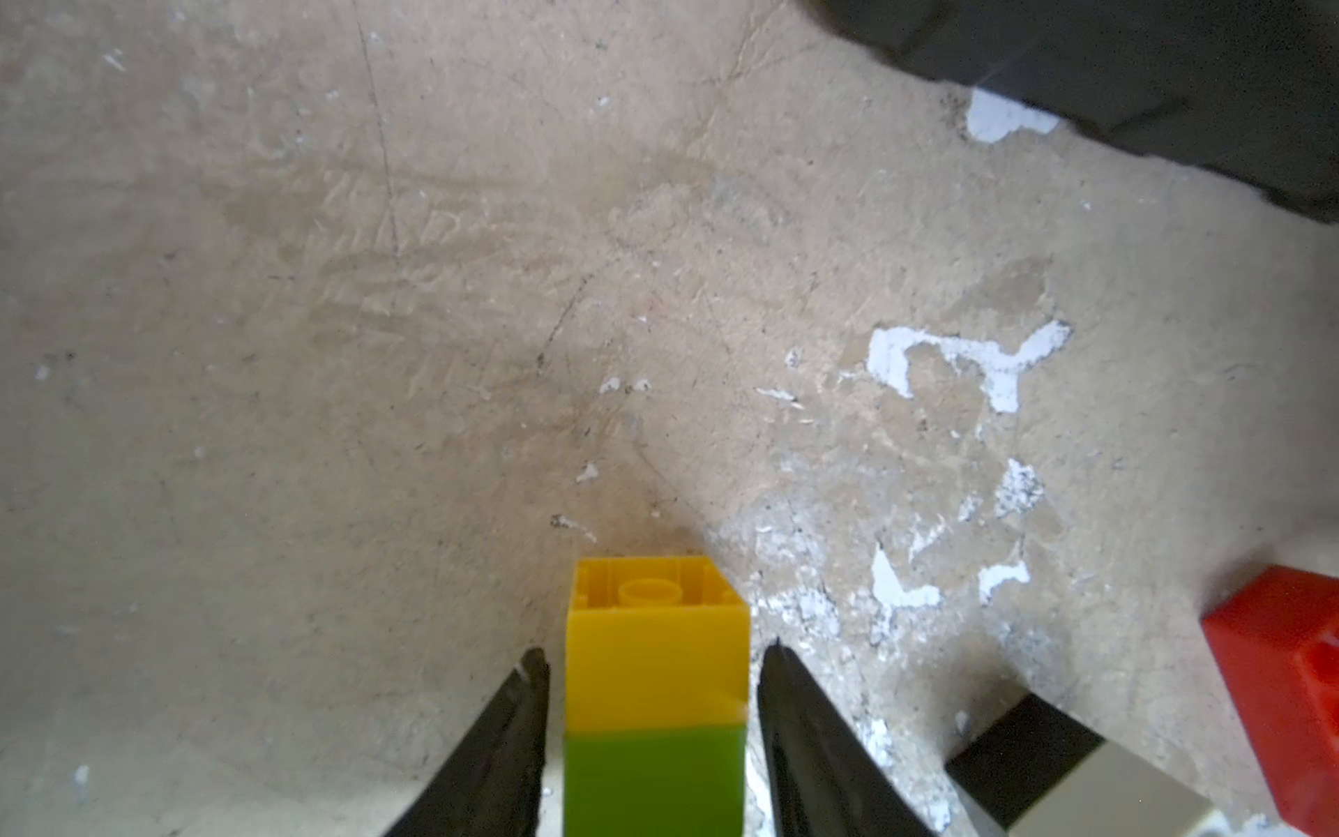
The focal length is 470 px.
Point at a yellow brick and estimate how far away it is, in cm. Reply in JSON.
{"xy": [657, 629], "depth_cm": 7.9}
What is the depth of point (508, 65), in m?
0.109
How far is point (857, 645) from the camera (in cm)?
11.8
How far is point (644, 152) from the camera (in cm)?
11.3
